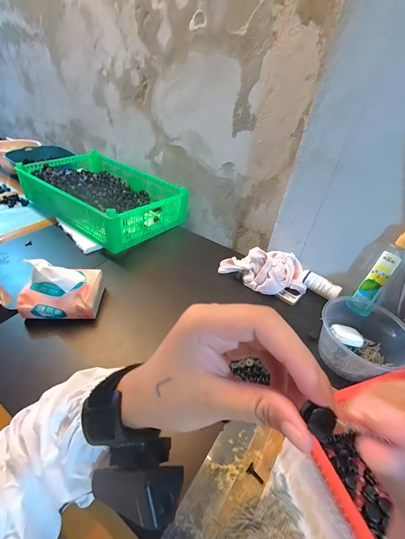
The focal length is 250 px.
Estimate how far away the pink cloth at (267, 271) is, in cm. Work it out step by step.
Edges: (218, 271), (305, 287)
Actual size ≈ 21.2 cm
Size in pixels = √((305 - 218)² + (287 - 271)²) = 88 px
Depth = focal length · actual size / size in pixels = 250 · 21.2 / 88 = 60.2 cm
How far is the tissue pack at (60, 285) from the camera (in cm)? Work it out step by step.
Edges: (19, 292), (104, 292)
Actual size ≈ 16.6 cm
Size in pixels = 104 - 19 = 85 px
Depth = focal length · actual size / size in pixels = 250 · 16.6 / 85 = 48.8 cm
